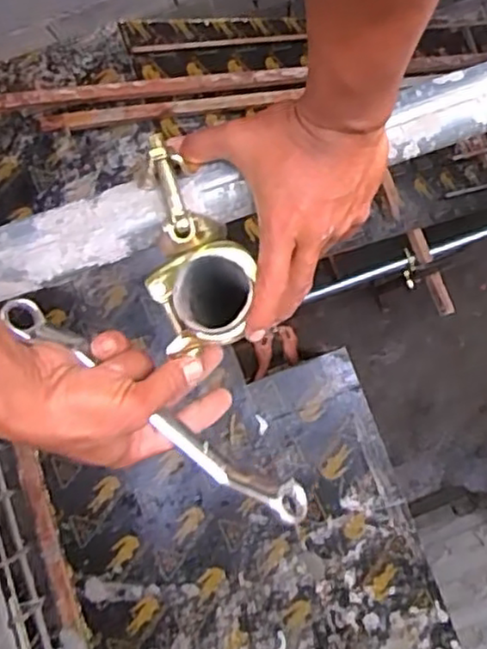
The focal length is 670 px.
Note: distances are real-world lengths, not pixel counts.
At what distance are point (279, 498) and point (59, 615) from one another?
2.341 metres

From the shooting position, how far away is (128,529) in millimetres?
2443

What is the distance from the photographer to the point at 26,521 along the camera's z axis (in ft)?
8.573

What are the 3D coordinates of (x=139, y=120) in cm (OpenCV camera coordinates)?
(-37.7, -74.3, 237.7)

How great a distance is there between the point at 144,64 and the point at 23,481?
1537mm

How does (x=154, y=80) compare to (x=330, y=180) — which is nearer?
(x=330, y=180)

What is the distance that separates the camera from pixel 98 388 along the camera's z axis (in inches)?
15.93

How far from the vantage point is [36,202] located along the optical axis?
2382 mm

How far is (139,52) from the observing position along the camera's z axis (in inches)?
96.54

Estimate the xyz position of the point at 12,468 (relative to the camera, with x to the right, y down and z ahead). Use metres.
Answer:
(-0.817, 0.491, 2.594)

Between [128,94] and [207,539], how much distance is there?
1567 mm

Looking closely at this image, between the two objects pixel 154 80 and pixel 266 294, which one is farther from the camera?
pixel 154 80

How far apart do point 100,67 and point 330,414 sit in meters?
1.513

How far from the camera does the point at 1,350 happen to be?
1.252 ft

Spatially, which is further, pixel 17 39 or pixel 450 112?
pixel 17 39

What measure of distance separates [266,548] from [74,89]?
1.726 metres

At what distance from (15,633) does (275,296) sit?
231.7cm

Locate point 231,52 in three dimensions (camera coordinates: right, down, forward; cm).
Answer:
(-5.6, -116.5, 273.3)

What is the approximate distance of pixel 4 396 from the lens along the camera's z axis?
0.381 meters

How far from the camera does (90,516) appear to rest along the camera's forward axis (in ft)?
8.007

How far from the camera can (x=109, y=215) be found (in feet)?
1.437
